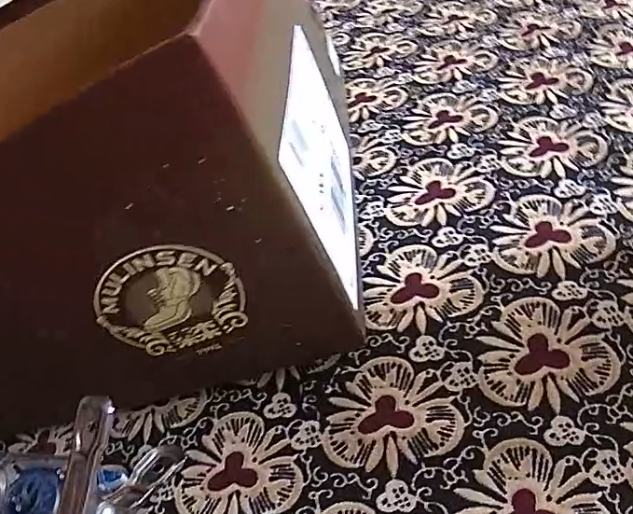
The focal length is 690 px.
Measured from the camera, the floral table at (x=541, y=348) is 187 mm away.
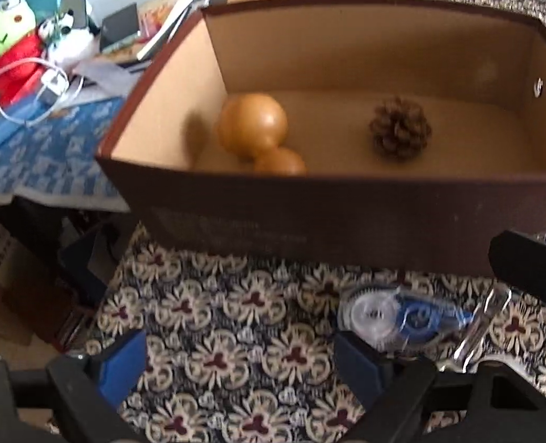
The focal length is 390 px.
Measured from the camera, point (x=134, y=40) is 532 mm away.
